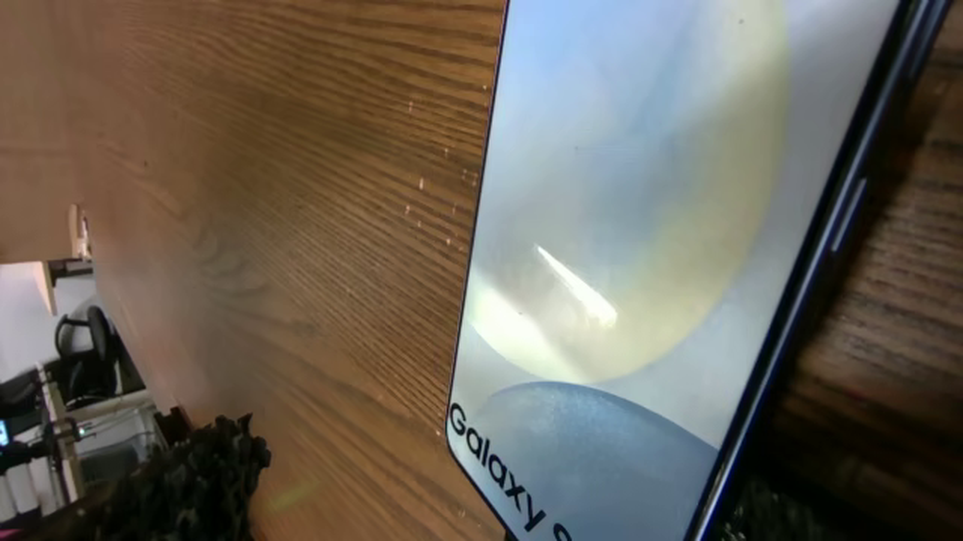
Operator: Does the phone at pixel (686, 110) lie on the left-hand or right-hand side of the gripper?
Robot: right
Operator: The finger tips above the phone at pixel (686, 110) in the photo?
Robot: no
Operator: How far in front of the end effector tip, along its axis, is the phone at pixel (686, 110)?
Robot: 10 millimeters
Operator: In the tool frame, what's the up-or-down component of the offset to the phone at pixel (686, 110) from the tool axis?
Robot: 62 millimeters up
